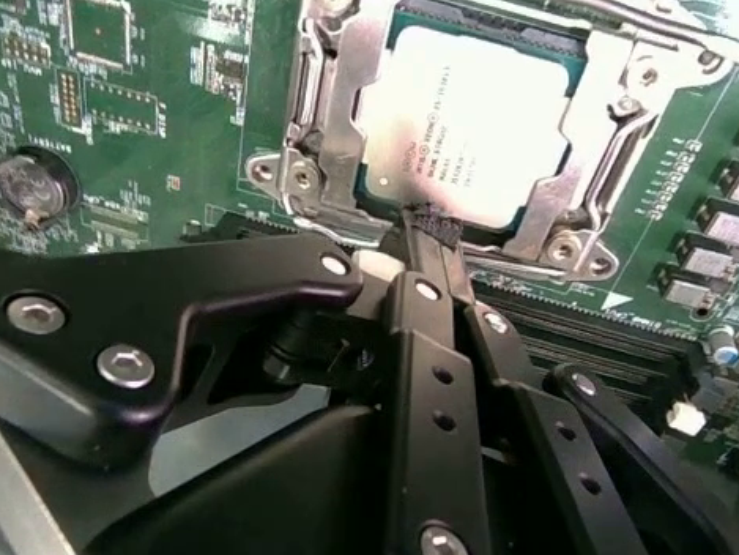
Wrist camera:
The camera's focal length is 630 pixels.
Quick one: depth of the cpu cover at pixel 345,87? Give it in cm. Approx. 14 centimeters.
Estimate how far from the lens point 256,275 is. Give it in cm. Approx. 10 centimeters.
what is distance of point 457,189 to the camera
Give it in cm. Approx. 15 centimeters.
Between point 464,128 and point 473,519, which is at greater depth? Point 464,128.
